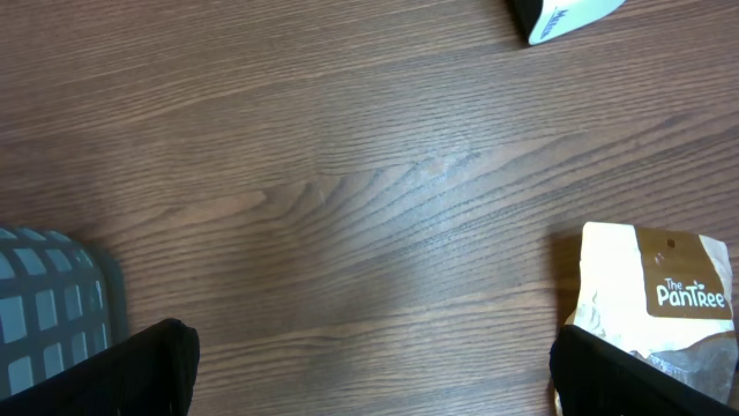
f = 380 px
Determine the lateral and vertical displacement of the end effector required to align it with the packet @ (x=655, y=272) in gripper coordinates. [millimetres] In the gripper's own frame, pointing the fingers straight at the packet @ (x=655, y=272) calls for a shift of 205mm to the right and 86mm down.
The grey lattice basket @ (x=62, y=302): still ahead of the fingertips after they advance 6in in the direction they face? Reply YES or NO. NO
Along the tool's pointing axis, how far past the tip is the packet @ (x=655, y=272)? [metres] 0.150m forward.
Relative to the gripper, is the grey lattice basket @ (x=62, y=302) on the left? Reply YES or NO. YES
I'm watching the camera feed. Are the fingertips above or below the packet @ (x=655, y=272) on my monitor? The fingertips appear below the packet @ (x=655, y=272) in the picture.
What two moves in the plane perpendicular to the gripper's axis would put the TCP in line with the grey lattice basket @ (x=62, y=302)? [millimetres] It's 192mm to the left and 82mm down in the gripper's frame.
